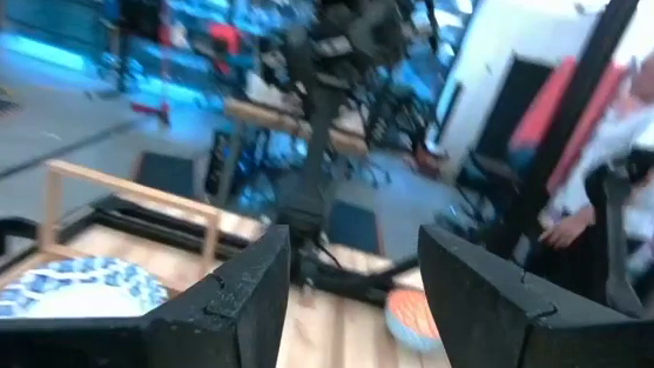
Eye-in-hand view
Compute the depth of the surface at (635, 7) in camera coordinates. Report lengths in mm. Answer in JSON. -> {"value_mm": 605}
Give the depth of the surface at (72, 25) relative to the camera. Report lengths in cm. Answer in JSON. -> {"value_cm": 468.3}
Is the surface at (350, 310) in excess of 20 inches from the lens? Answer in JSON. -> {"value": true}
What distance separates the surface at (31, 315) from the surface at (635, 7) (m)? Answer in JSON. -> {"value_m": 0.977}
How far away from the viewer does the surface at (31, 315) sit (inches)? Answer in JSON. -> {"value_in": 18.1}
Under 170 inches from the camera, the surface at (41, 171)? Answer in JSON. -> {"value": true}
